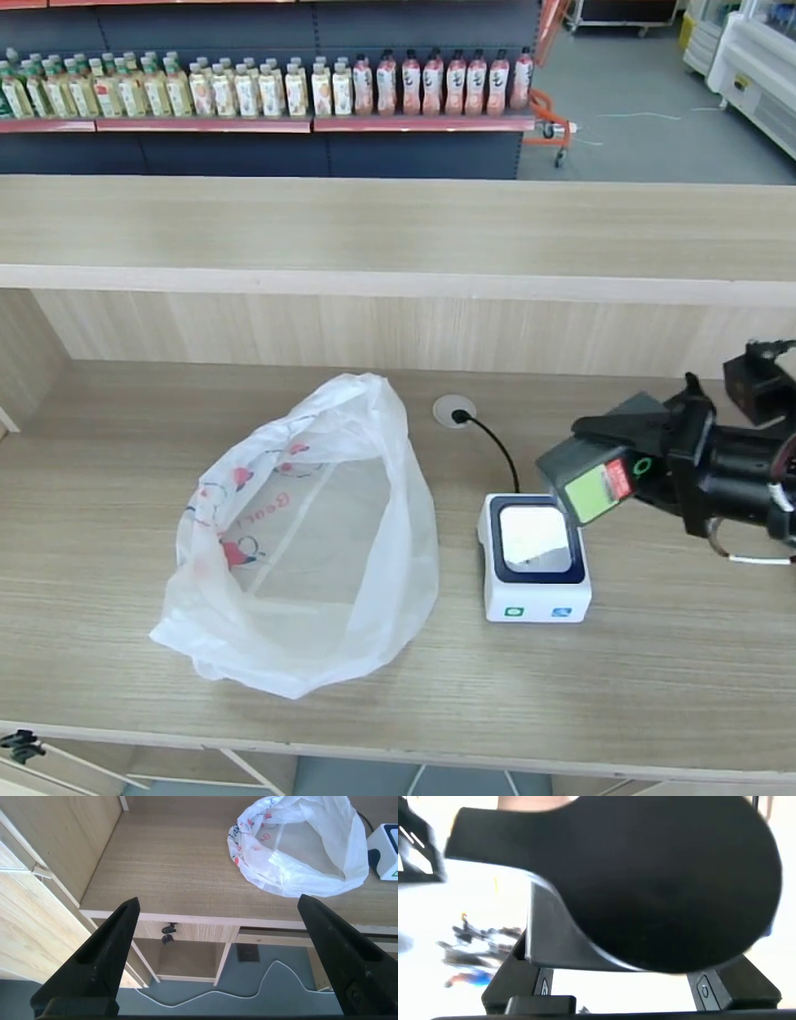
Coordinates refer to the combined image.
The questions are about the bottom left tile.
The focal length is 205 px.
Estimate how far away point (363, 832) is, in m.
0.39
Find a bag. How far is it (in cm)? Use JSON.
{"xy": [299, 849], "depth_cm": 48.8}
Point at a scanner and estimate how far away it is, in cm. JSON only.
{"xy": [385, 852], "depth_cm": 43.3}
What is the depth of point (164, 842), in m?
0.49
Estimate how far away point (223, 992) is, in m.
1.00
